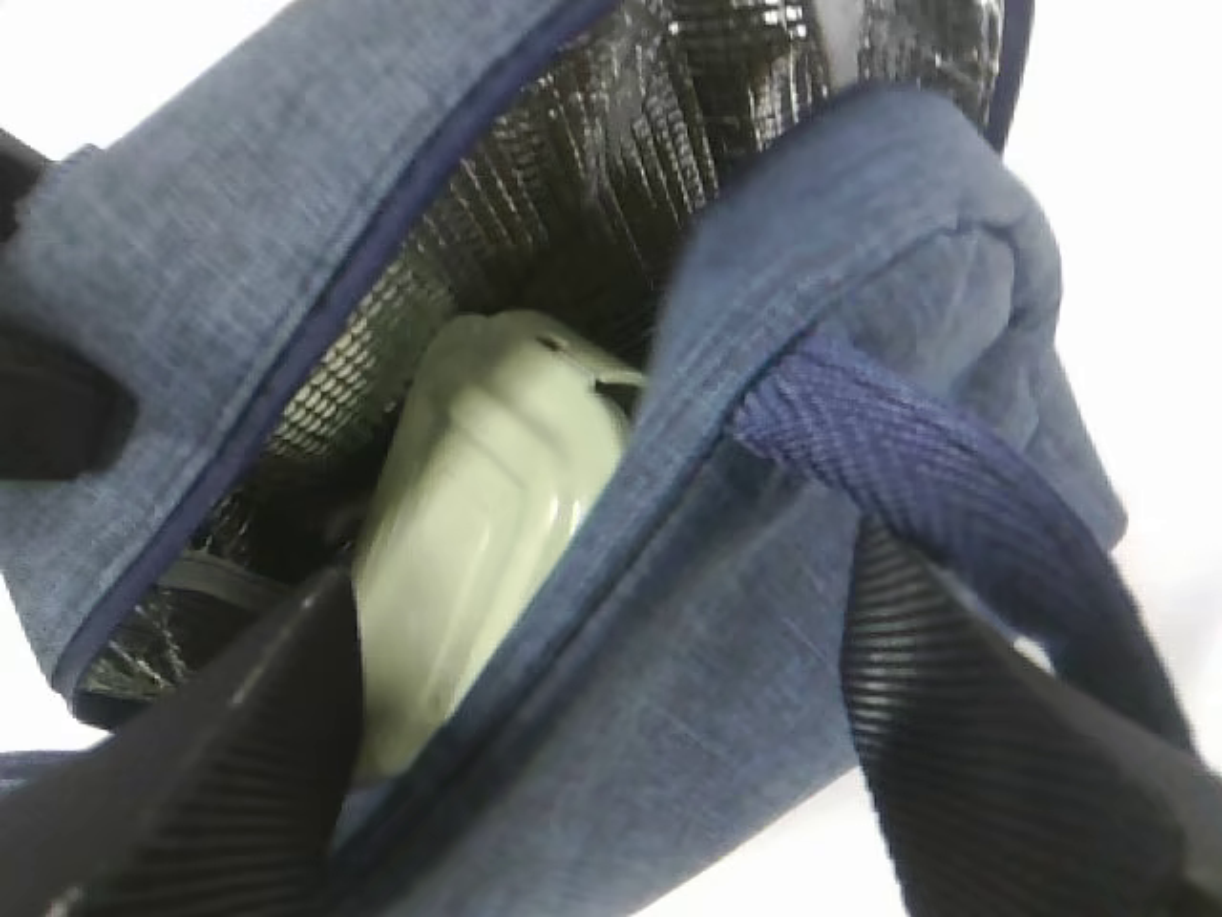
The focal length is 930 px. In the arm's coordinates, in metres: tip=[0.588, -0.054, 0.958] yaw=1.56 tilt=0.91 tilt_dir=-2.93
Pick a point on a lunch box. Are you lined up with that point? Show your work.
Lunch box: at (489, 518)
Where the gripper would land if it went straight down: (606, 620)
Error right in the picture ≈ -0.038 m
Error up in the picture ≈ 0.038 m
Picture right, in the arm's axes = (cos(yaw), sin(yaw)) = (cos(1.56), sin(1.56)) = (0.011, 1.000)
Picture up, in the arm's axes = (-sin(yaw), cos(yaw)) = (-1.000, 0.011)
Move = error right · picture right + error up · picture up = -0.038 · (0.011, 1.000) + 0.038 · (-1.000, 0.011) = (-0.038, -0.038) m
New position = tip + move = (0.588, -0.054) + (-0.038, -0.038) = (0.550, -0.092) m
Distance to move = √((-0.038)² + (-0.038)²) = 0.054 m
Lined up (within 0.02 m)? 0.054 ≥ 0.02, so no
